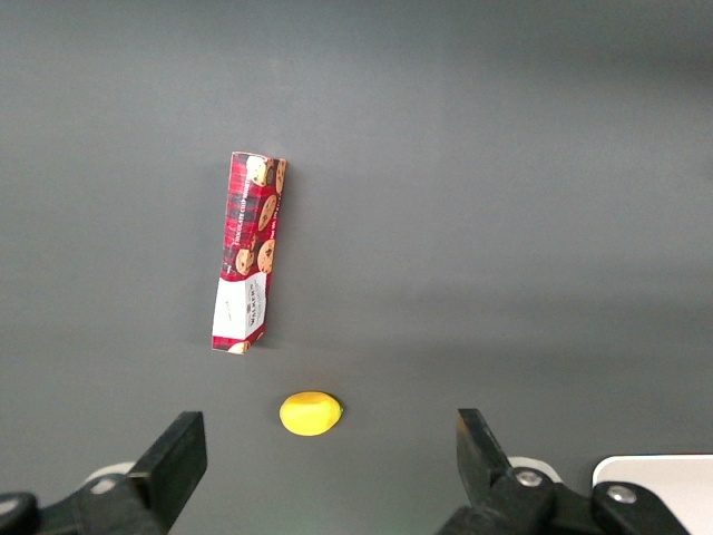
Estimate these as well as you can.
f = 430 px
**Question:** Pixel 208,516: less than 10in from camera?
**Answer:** Nope

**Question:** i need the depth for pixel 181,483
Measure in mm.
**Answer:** 121mm

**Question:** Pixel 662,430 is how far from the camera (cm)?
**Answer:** 62.3cm

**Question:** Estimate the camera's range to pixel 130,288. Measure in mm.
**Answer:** 564mm

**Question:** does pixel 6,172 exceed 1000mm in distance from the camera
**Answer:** Nope

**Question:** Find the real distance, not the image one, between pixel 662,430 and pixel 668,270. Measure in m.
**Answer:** 0.239m

